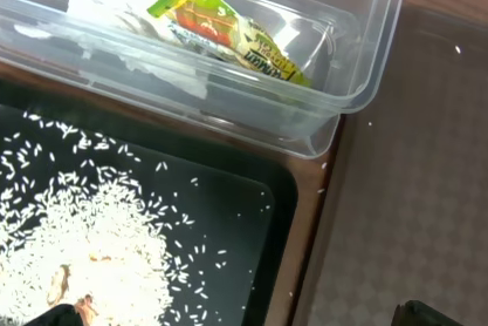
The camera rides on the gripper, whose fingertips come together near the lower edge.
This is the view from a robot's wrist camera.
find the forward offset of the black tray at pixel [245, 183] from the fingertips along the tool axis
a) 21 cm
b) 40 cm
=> a)
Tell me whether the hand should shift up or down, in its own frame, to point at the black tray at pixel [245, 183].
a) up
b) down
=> b)
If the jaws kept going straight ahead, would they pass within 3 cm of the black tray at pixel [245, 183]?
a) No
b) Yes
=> a)
